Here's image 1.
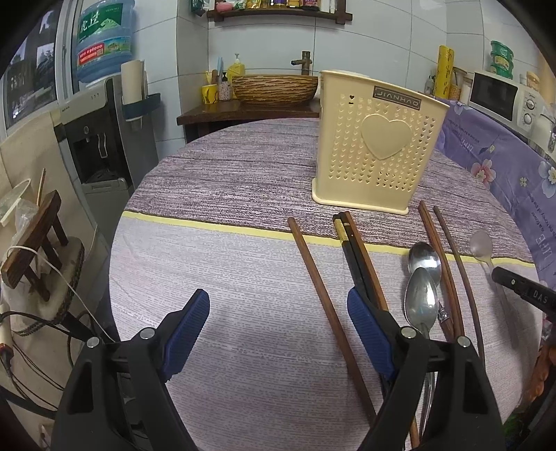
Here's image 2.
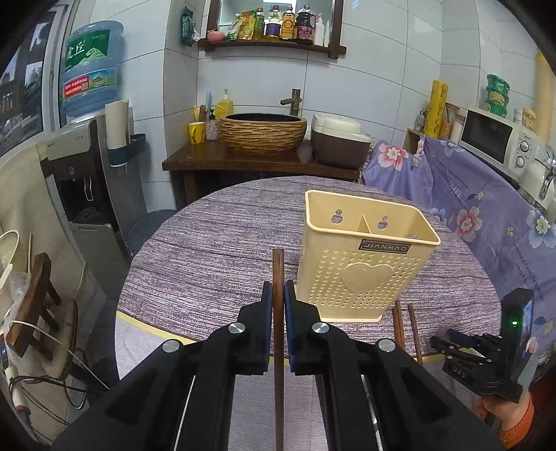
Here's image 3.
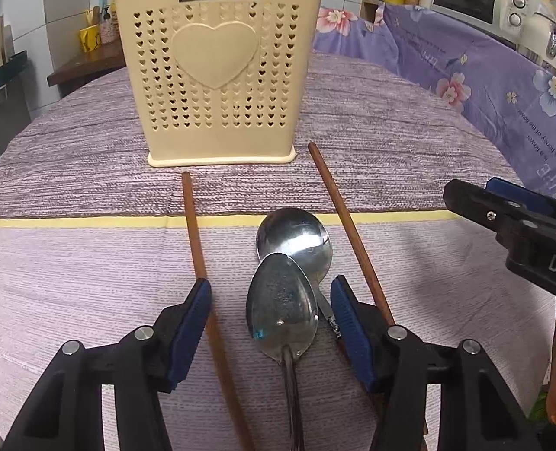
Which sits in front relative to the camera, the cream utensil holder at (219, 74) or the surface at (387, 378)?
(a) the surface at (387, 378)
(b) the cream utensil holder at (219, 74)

a

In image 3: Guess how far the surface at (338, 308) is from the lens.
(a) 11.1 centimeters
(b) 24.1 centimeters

a

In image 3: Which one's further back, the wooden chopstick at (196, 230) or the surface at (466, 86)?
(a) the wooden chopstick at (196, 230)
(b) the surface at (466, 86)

b

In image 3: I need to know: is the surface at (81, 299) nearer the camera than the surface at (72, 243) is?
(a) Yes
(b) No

a

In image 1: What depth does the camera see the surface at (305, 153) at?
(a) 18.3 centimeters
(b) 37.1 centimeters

b

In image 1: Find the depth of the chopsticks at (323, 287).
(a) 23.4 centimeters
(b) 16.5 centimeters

b

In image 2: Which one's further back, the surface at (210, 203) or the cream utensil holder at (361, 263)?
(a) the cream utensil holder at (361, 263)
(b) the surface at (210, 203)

b

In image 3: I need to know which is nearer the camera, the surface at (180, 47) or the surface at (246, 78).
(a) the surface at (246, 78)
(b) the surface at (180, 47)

b

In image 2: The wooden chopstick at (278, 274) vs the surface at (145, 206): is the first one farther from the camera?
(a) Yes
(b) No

b

